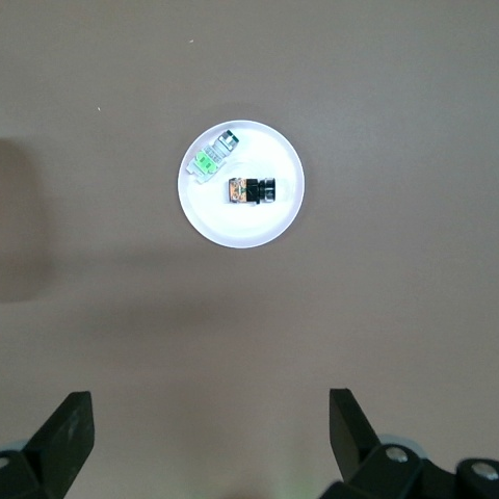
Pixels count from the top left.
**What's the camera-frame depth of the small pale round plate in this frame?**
595 millimeters

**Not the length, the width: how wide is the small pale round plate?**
185 millimeters

